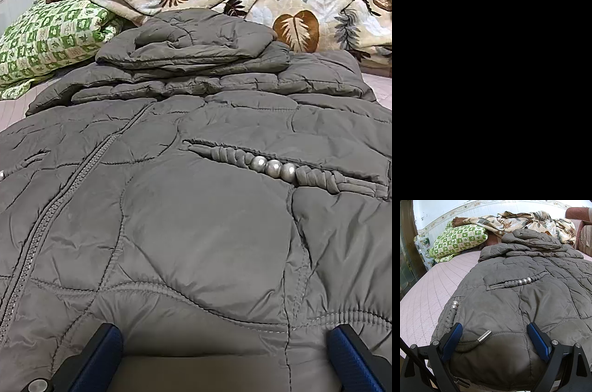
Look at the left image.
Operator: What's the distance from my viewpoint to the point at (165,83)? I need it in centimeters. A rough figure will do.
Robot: 35 cm
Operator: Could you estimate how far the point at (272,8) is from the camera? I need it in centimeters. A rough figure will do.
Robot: 55 cm
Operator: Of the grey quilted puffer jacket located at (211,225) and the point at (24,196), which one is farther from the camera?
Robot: the point at (24,196)
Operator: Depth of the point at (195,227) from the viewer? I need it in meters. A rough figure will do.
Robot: 0.13 m
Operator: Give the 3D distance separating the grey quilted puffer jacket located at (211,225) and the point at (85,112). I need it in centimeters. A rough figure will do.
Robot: 26 cm
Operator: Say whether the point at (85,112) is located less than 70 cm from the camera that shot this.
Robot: yes
